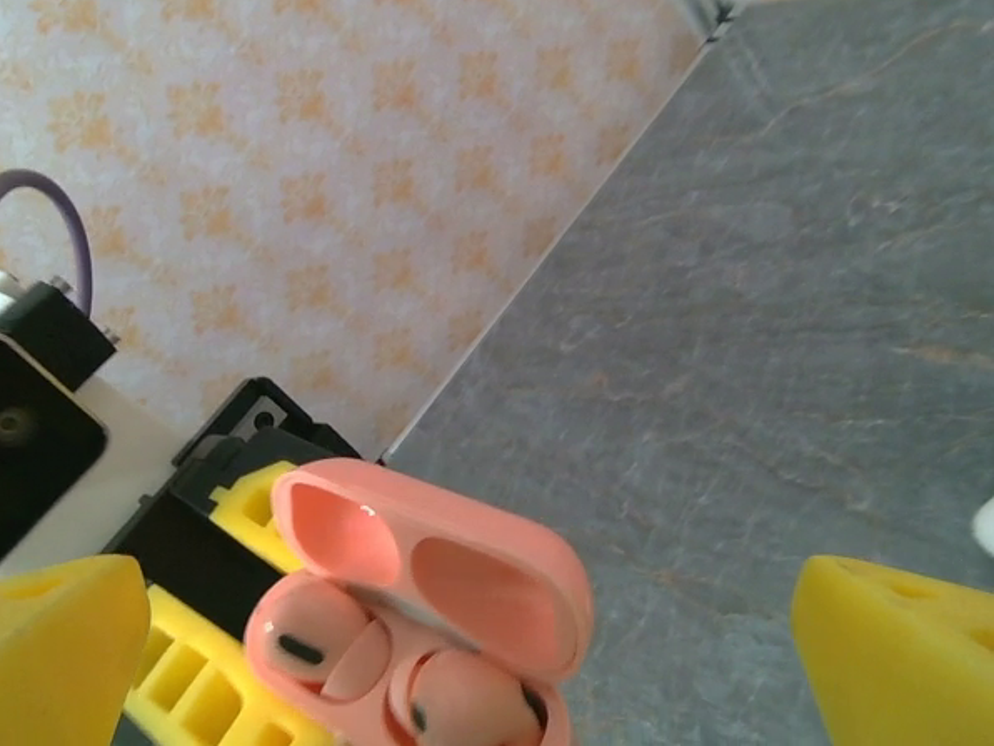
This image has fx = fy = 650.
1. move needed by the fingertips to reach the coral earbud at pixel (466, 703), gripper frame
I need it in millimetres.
left by 0 millimeters, down by 12 millimeters and back by 10 millimeters
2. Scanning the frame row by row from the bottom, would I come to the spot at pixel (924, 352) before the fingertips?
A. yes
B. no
B.
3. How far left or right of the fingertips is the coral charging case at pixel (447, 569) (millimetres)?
left by 3 millimeters
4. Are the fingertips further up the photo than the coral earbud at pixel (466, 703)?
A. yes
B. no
A.
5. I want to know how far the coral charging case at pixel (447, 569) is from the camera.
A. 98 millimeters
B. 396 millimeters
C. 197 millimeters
A.
